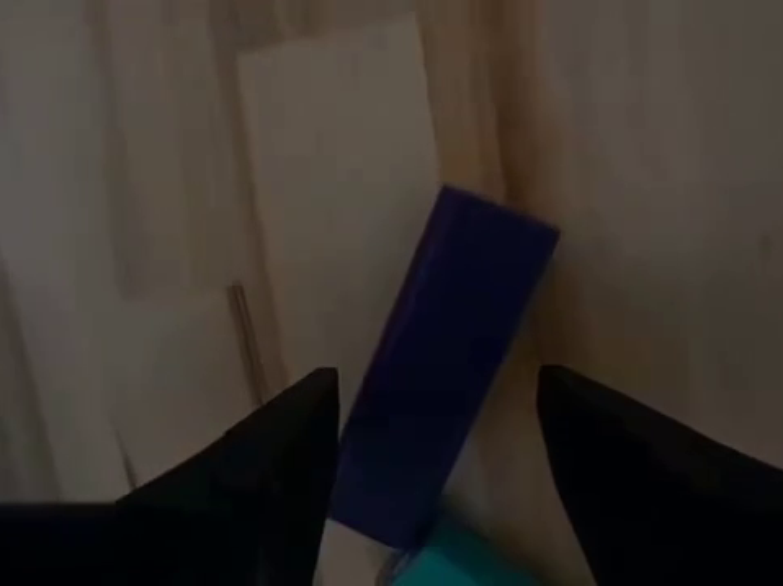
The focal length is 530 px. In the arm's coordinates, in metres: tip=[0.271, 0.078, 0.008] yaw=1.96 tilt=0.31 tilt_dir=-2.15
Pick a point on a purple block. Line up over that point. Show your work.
Purple block: pixel (442, 377)
Going straight down, the gripper lands at: (442, 386)
Offset right in the picture ≈ -0.001 m
Offset up in the picture ≈ 0.001 m
Picture right, in the arm's axes = (cos(yaw), sin(yaw)) = (cos(1.96), sin(1.96)) = (-0.379, 0.925)
Picture up, in the arm's axes = (-sin(yaw), cos(yaw)) = (-0.925, -0.379)
Move = offset right × picture right + offset up × picture up = -0.001 × (-0.379, 0.925) + 0.001 × (-0.925, -0.379) = (-0.001, -0.001) m
New position = tip + move = (0.271, 0.078) + (-0.001, -0.001) = (0.270, 0.077) m
Length of the move = √((-0.001)² + (-0.001)²) = 0.001 m
Already lined up (within 0.02 m)? 0.001 < 0.02, so yes
